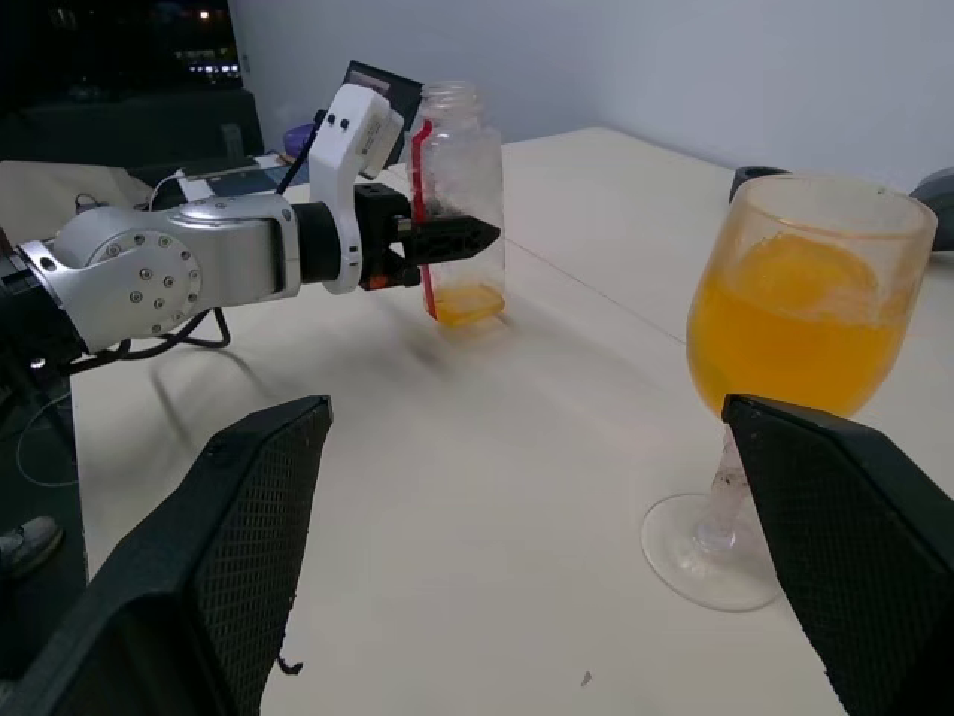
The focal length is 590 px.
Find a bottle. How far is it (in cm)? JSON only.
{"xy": [455, 167], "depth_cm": 34.4}
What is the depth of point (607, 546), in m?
0.272
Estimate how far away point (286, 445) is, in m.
0.082
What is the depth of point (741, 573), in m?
0.259
